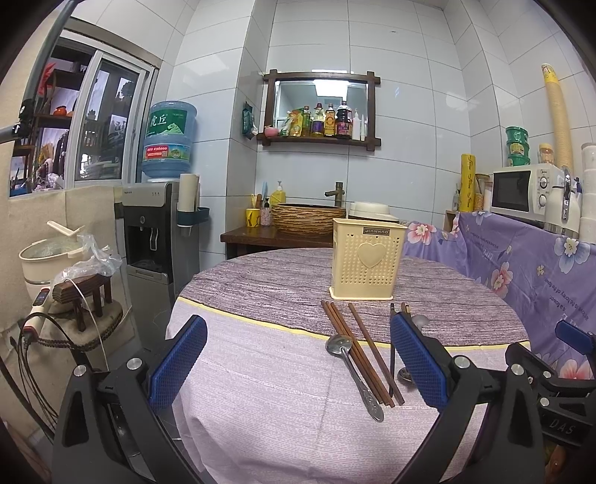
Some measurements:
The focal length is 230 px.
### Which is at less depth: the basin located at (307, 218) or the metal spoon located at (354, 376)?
The metal spoon sits closer.

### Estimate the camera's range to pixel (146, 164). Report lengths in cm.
85.3 cm, roughly.

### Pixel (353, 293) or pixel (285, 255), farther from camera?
It would be pixel (285, 255).

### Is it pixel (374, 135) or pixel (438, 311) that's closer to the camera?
Pixel (438, 311).

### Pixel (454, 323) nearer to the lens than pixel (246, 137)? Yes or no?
yes

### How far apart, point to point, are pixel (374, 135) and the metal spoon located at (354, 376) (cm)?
Looks like 138.3 cm.

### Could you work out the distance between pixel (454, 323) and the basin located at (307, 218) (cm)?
roughly 77.7 cm

